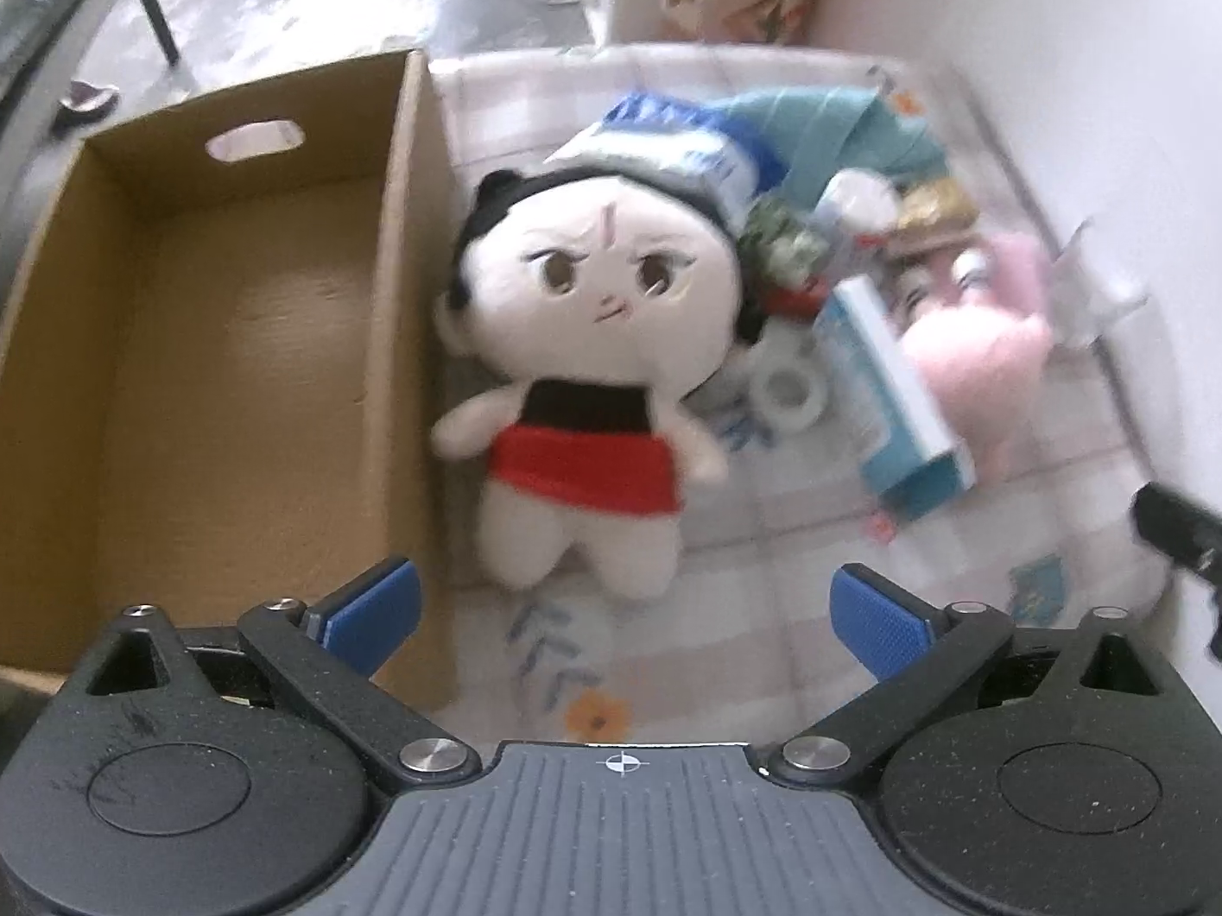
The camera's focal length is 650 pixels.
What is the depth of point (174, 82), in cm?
100.1
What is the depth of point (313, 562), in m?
0.328
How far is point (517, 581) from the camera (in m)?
0.307
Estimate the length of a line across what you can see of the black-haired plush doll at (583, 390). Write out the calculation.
True size ≈ 20.8 cm
Edges: (539, 581), (634, 173)
Size in the image = √((634 − 539)² + (581 − 173)²) = 419 px
